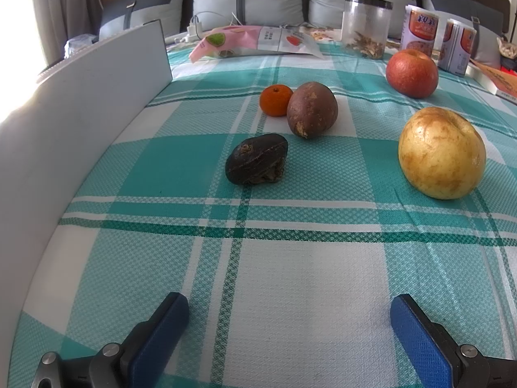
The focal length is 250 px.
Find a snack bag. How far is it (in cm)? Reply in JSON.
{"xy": [232, 41], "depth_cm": 31.7}
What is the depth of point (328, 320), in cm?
10.8
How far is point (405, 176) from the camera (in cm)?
16.4
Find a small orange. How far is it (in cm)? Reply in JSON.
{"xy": [275, 98], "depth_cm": 19.8}
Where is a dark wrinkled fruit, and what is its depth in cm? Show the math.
Pixel: (257, 159)
Opposite edges: (225, 162), (286, 156)
Apparent size = √((286 - 225)² + (162 - 156)²) = 61 px
Actual size ≈ 3.6 cm
Depth = focal length × actual size / apparent size = 250 × 3.6 / 61 = 14.8 cm
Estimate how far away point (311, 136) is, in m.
0.173
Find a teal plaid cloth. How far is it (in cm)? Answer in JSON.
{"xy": [289, 381], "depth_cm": 9.1}
